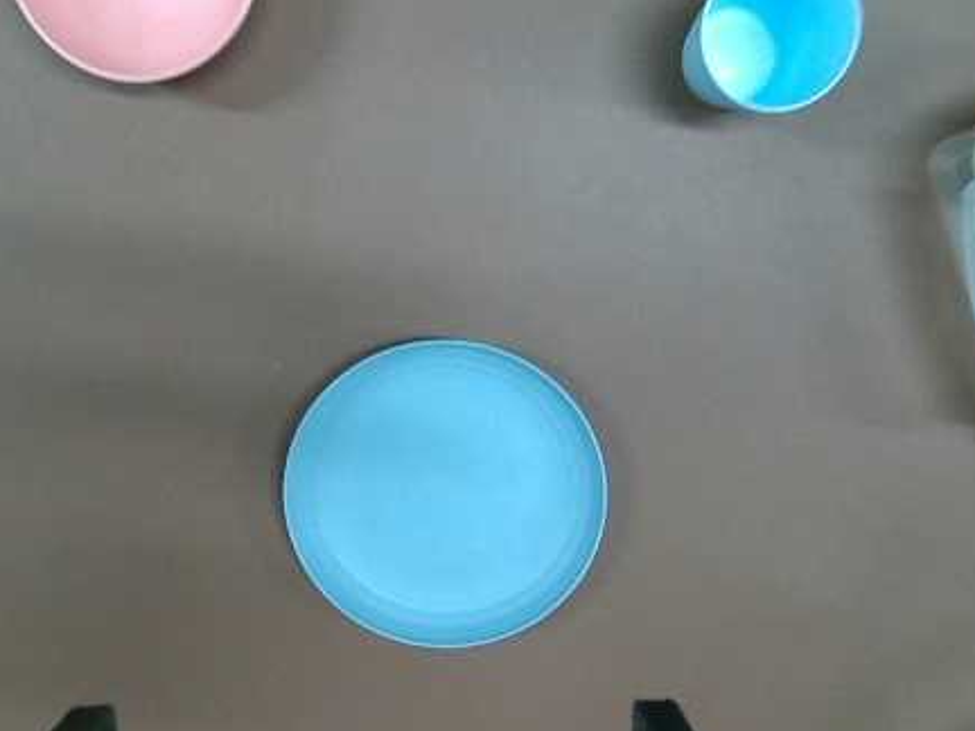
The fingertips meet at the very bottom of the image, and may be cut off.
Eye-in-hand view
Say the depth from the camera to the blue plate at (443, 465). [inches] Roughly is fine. 22 inches
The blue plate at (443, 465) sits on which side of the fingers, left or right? right
